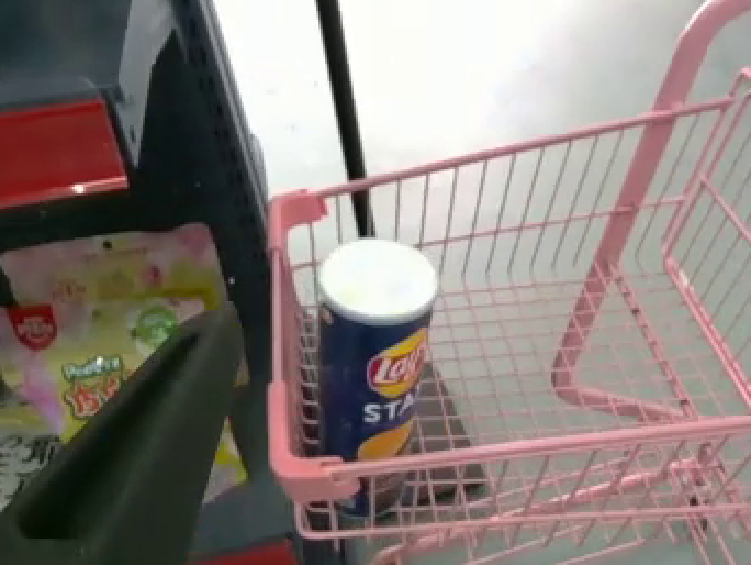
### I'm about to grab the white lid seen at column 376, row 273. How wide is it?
Approximately 2.6 inches.

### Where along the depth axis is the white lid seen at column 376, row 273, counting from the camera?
It's roughly 15.8 inches from the lens.

